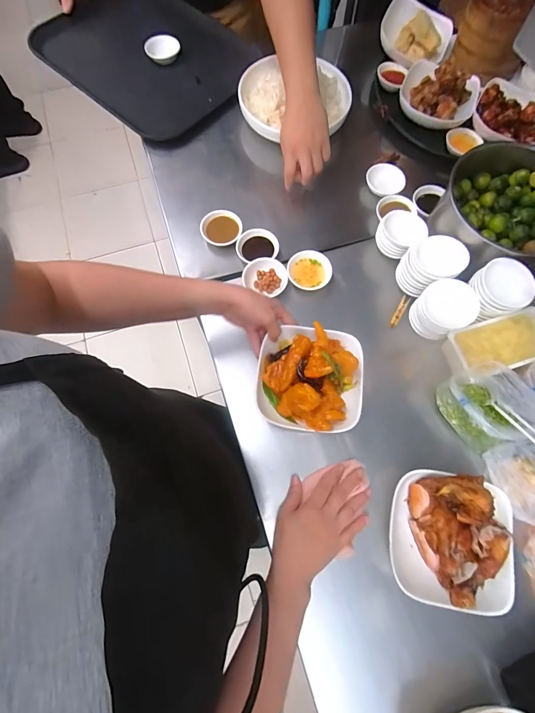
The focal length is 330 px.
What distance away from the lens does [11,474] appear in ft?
0.466

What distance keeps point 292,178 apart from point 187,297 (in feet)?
1.136

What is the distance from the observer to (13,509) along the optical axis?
13.9 cm

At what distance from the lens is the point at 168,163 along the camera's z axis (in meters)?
0.647

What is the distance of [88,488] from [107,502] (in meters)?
0.013

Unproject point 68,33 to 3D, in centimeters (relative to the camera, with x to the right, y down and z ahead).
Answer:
(-43.9, -71.3, 71.7)

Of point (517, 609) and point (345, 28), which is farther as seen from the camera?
point (345, 28)

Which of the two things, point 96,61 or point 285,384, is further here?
point 96,61

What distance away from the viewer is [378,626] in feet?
1.823

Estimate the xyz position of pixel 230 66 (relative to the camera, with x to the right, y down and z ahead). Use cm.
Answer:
(-8.6, -67.1, 75.0)

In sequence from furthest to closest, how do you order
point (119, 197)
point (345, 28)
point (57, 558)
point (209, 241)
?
point (119, 197) → point (345, 28) → point (209, 241) → point (57, 558)

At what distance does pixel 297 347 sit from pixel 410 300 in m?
0.222

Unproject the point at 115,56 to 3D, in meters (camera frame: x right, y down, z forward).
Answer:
(-0.338, -0.665, 0.721)

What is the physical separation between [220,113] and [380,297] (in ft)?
1.660

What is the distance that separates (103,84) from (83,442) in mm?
905

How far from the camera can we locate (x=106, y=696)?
0.449 feet

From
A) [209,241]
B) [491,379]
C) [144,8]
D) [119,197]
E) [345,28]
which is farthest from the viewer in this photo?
[119,197]

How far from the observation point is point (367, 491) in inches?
17.17

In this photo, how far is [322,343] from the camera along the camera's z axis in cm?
46.2

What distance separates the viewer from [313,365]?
0.454 meters

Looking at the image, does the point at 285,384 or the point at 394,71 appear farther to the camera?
the point at 394,71

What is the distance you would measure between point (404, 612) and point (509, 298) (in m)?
0.529

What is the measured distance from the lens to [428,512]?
41.4cm
